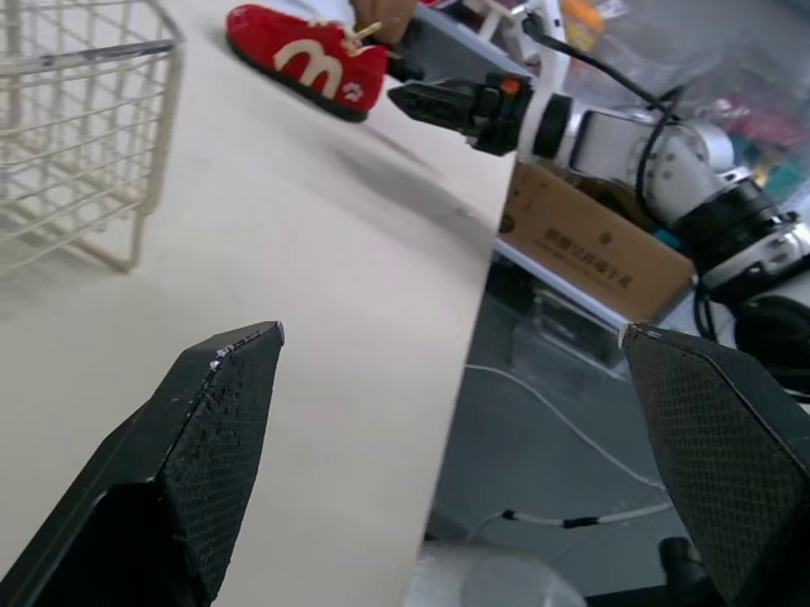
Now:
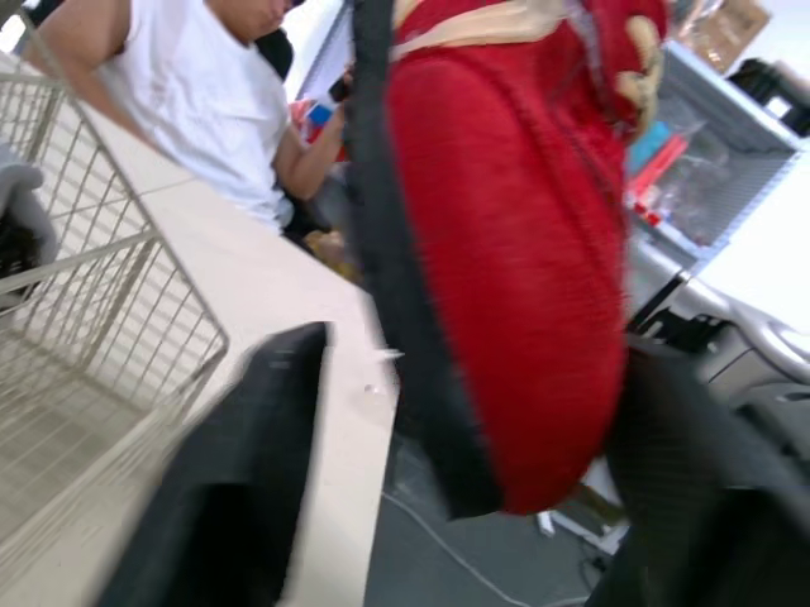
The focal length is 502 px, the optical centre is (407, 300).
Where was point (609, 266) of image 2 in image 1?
moved
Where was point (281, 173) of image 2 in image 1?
[360, 14]
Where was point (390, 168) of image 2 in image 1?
moved
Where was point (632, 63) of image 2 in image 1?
moved
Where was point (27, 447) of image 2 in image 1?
out of view
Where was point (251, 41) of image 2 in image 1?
out of view
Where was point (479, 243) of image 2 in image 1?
moved
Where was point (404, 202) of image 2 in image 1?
moved
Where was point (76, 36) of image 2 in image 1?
out of view
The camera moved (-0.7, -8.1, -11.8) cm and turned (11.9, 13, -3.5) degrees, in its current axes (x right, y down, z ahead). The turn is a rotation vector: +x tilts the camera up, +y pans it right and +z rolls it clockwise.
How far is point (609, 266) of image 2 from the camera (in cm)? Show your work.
In image 1: it moved, so can't triangulate
Estimated depth ≈ 8.0 cm
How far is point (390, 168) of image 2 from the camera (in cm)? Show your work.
In image 1: it moved, so can't triangulate
Estimated depth ≈ 8.0 cm
